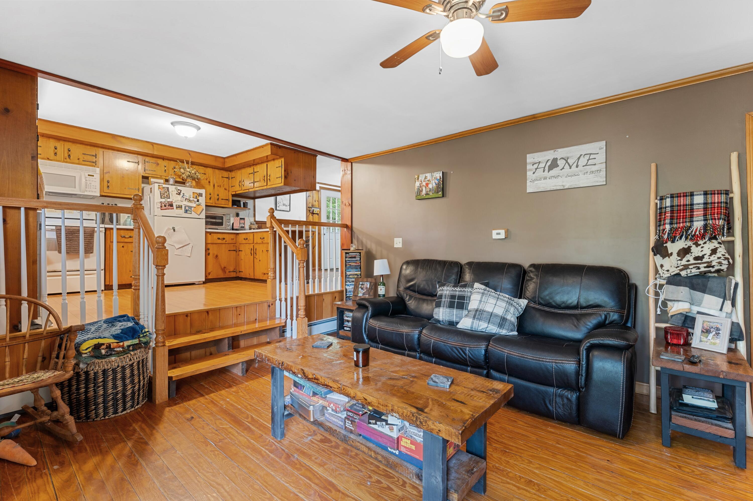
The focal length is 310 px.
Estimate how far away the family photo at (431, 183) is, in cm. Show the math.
Opposite edges: (415, 185), (443, 185)
Real size ≈ 33.1 cm
Apparent size = 443 − 415 = 28 px
Depth = focal length × real size / apparent size = 310 × 33.1 / 28 = 366.5 cm
